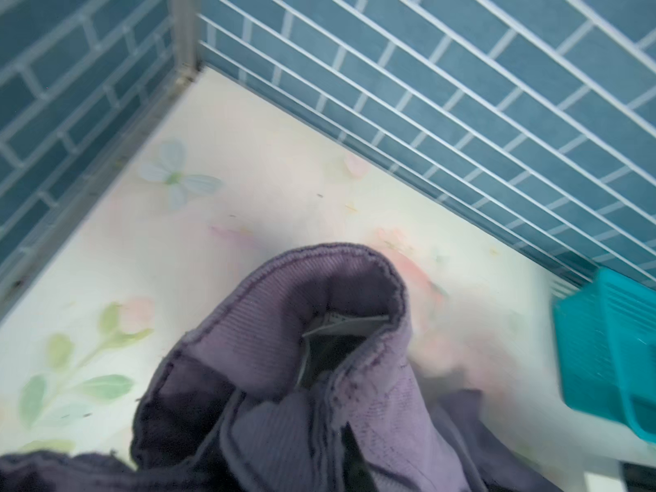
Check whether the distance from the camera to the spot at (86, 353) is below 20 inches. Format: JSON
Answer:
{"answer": true}
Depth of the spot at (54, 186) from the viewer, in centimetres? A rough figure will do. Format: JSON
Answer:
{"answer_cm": 35}
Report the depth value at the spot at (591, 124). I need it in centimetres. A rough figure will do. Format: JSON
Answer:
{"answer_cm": 41}
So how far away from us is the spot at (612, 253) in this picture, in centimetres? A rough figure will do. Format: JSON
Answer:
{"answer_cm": 58}
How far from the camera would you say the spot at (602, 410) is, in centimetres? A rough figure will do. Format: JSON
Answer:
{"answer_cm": 45}
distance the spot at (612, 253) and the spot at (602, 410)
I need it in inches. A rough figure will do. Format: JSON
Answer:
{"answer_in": 12}
